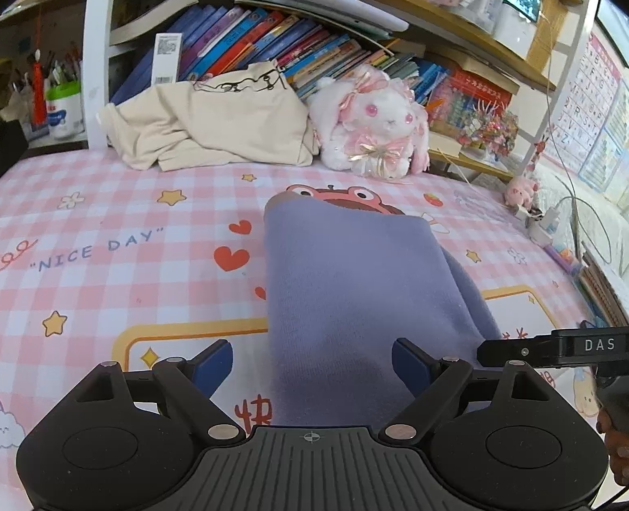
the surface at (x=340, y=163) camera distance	455 mm
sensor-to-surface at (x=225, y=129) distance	409 mm
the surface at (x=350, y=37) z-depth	456 mm
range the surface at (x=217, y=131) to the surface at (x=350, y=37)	311 mm
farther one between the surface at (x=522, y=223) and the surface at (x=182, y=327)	the surface at (x=522, y=223)
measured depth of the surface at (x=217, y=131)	404 mm
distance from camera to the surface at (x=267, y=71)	435 mm
